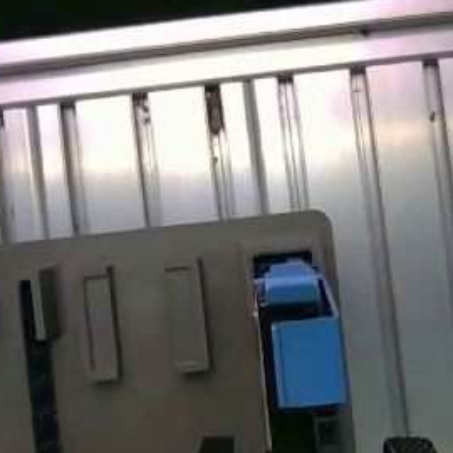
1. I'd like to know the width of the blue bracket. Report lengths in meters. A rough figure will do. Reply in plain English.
The blue bracket: about 0.02 m.
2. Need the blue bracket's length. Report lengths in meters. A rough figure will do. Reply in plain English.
Somewhere around 0.04 m.
